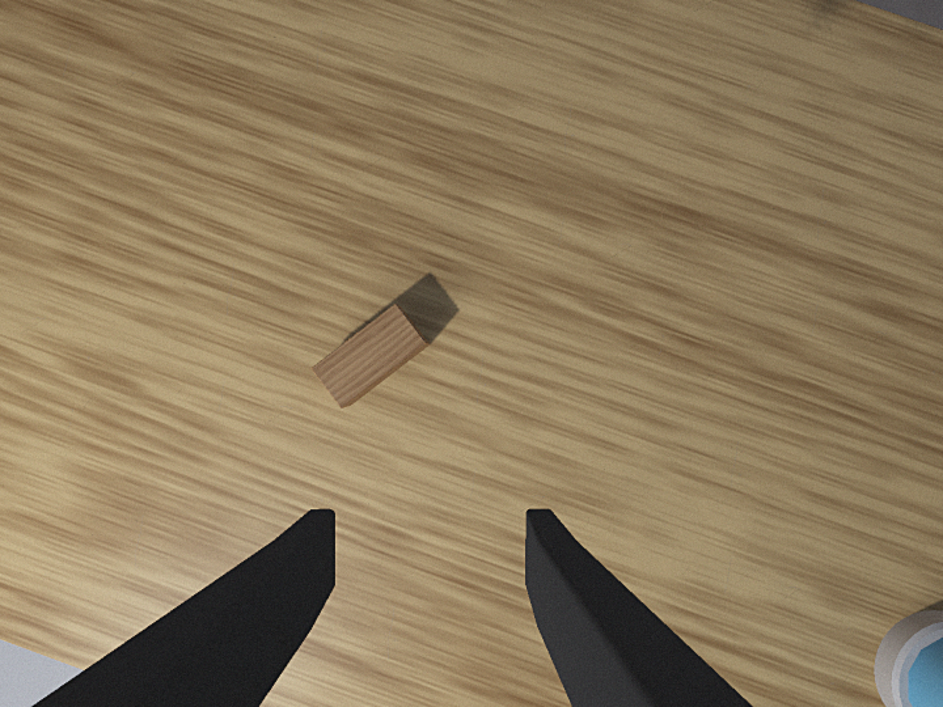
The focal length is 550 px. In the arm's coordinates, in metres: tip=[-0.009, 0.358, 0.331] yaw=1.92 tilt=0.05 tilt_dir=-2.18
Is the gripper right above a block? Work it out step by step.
Block: at (369, 356)
Where the gripper would land: (461, 426)
Offset right in the picture ≈ -0.064 m
Offset up in the picture ≈ 0.052 m
Picture right, in the arm's axes = (cos(yaw), sin(yaw)) = (cos(1.92), sin(1.92)) = (-0.342, 0.940)
Picture up, in the arm's axes = (-sin(yaw), cos(yaw)) = (-0.940, -0.342)
Move = offset right × picture right + offset up × picture up = -0.064 × (-0.342, 0.940) + 0.052 × (-0.940, -0.342) = (-0.027, -0.078) m
New position = tip + move = (-0.009, 0.358) + (-0.027, -0.078) = (-0.036, 0.280) m
Length of the move = √((-0.027)² + (-0.078)²) = 0.083 m
Lined up (within 0.02 m)? 0.083 ≥ 0.02, so no
